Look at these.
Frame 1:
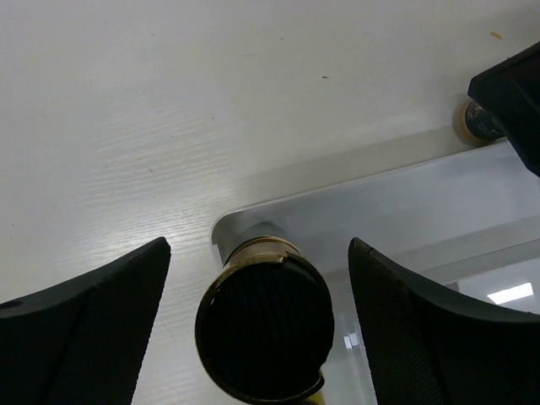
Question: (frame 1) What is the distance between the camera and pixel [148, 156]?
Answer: 26.2 centimeters

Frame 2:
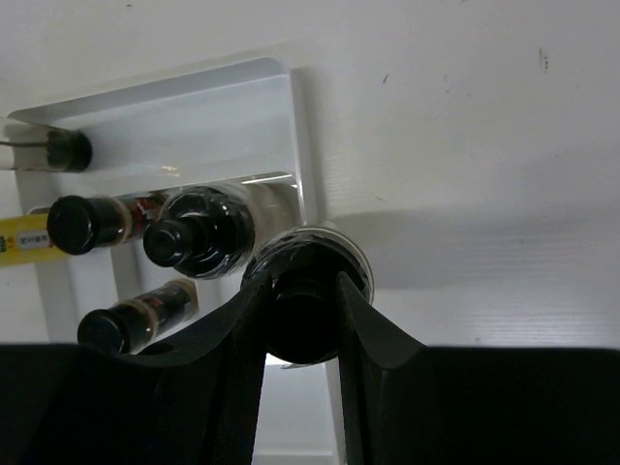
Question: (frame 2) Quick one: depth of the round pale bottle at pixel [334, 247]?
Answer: 17.2 centimeters

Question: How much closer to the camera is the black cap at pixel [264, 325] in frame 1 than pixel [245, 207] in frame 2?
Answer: 15.2 centimeters

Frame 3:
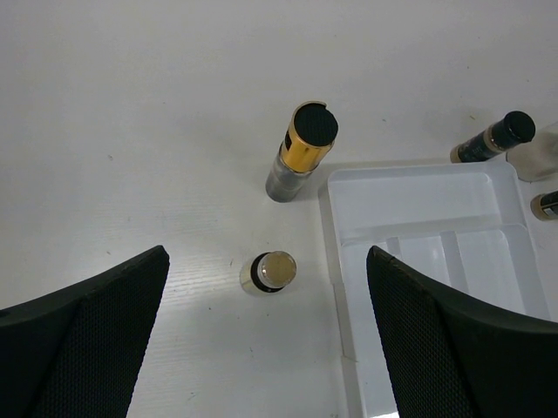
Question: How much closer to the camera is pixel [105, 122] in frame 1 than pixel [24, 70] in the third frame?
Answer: 15.7 centimeters

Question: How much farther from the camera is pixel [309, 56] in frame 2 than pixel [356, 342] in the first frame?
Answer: 5.5 centimeters

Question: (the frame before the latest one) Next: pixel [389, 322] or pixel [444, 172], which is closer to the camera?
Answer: Pixel [389, 322]

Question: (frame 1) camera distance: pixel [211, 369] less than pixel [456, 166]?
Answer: Yes

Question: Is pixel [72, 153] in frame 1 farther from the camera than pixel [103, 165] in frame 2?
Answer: No

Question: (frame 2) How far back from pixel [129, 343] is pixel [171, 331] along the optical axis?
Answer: 8.0 centimeters

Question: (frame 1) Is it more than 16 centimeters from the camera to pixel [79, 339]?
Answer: No

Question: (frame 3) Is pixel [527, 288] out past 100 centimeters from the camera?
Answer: No

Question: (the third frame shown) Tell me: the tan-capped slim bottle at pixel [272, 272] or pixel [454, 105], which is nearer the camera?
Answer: The tan-capped slim bottle at pixel [272, 272]

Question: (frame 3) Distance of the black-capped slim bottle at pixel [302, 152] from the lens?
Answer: 29.1 centimeters

